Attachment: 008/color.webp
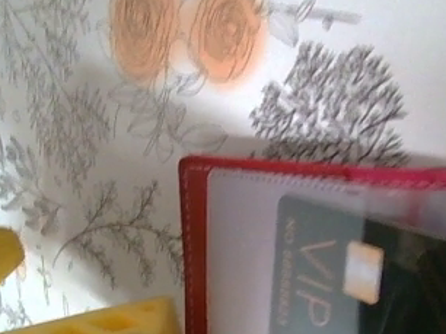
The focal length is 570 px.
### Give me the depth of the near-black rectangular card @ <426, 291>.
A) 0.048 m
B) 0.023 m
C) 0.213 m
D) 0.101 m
D)

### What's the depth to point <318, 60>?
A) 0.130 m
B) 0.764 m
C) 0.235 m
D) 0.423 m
A)

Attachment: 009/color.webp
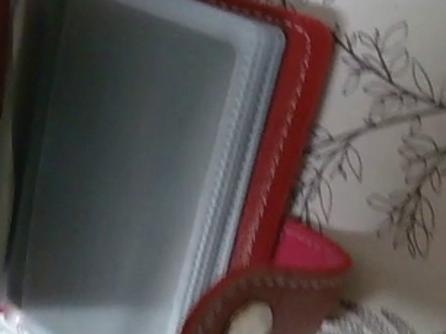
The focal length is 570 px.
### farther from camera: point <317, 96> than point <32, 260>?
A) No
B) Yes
A)

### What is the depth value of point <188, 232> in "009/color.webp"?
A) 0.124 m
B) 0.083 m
A)

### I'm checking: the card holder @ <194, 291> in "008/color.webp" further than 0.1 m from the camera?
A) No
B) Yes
B)

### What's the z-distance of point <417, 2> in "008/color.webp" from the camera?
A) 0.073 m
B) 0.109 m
B)

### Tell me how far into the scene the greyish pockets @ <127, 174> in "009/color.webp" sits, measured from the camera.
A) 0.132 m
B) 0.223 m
A)

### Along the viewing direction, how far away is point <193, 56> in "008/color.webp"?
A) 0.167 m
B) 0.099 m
A)

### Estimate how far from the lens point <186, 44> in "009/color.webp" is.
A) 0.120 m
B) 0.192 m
A)

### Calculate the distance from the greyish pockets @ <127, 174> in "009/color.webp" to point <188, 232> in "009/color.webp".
0.020 m

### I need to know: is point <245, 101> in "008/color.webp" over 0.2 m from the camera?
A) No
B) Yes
A)

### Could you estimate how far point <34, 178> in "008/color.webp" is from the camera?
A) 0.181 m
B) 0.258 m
B)

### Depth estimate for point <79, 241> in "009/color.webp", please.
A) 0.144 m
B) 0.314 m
A)

